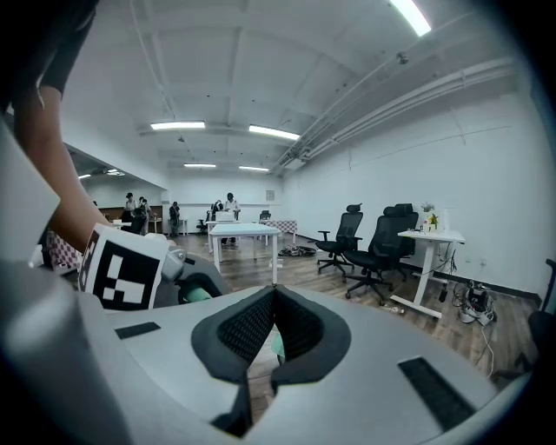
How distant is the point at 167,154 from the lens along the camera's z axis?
4.07m

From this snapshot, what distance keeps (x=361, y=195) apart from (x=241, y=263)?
9.946 feet

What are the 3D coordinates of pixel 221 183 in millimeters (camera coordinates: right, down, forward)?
(-2509, -1754, 5820)

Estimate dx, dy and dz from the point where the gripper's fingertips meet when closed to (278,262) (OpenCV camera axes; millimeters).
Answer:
(67, 744, 2384)

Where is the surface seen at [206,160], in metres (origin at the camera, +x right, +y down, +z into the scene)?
(-2.853, -2.515, 4.802)

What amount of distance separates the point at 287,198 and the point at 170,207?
541.0cm

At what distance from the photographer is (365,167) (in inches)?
101.15

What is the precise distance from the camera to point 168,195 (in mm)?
4979

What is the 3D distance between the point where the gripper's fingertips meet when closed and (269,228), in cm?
164.6

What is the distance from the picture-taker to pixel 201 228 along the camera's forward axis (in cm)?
557.1

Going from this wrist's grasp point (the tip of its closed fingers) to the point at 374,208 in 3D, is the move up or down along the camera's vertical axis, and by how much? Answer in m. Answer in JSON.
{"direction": "up", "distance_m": 0.331}

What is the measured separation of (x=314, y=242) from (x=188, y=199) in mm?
5665

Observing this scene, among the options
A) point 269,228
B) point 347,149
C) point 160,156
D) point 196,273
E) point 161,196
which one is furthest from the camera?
point 161,196

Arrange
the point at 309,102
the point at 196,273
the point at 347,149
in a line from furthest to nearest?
the point at 347,149 > the point at 309,102 > the point at 196,273

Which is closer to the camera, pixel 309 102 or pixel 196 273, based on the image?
pixel 196 273

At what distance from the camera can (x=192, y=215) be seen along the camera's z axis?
18.073 ft

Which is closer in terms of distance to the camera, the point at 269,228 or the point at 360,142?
the point at 269,228

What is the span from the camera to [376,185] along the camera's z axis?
235.4 cm

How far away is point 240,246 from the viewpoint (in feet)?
12.44

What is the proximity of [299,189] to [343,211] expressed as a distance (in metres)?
2.50

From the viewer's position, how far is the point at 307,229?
16.019 feet

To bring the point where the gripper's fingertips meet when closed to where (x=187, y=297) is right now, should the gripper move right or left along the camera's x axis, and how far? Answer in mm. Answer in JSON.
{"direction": "left", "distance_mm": 116}

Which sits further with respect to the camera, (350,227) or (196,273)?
(350,227)

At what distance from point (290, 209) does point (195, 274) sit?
6.01 meters

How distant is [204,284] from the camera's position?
17.2 cm

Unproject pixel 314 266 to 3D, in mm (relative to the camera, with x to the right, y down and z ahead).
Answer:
(716, 821, 2256)

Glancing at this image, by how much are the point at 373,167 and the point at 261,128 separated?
2.60 metres
